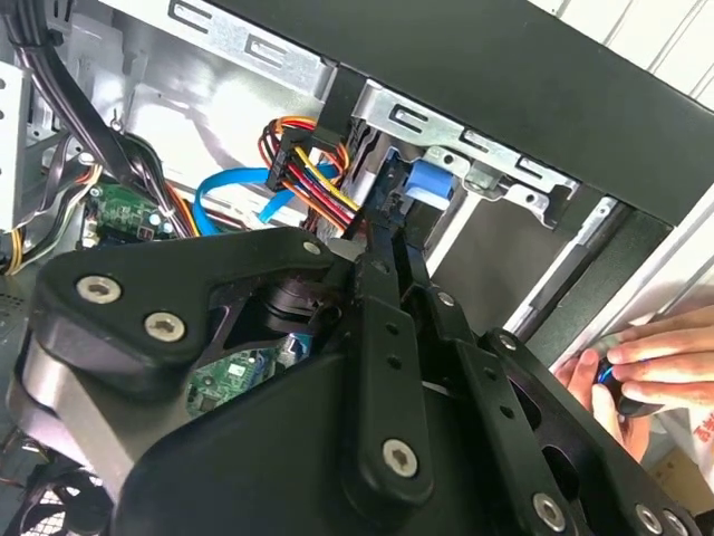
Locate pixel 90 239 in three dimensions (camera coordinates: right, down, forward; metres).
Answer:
(-0.181, -0.018, 0.301)

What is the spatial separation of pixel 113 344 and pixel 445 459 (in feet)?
0.187

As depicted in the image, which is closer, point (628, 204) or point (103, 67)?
point (628, 204)

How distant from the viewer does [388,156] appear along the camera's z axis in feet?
0.549

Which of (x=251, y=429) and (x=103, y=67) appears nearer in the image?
(x=251, y=429)

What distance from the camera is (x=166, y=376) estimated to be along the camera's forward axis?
2.60 inches

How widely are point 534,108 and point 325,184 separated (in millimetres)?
76

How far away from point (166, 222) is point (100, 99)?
0.098 m

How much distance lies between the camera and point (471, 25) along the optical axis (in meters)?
0.123

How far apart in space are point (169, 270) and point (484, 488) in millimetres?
66

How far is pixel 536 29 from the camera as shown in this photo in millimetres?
124

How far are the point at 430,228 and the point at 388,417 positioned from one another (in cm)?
11.7

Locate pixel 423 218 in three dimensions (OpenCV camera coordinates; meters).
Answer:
(0.027, -0.019, 0.174)

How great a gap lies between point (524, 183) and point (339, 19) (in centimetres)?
8.7

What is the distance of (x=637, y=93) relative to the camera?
0.133 m

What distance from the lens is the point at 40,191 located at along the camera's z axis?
23.1 centimetres

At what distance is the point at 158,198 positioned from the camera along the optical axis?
9.67 inches

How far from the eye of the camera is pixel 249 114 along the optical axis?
29.9 centimetres

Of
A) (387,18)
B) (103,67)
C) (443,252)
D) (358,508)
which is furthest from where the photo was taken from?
(103,67)

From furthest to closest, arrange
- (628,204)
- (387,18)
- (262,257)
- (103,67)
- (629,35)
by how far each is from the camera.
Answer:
(629,35) → (103,67) → (628,204) → (387,18) → (262,257)

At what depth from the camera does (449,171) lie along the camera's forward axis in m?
0.161

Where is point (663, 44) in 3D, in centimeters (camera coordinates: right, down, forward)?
(20.0, -14.4, 28.3)

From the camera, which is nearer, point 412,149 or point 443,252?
point 412,149
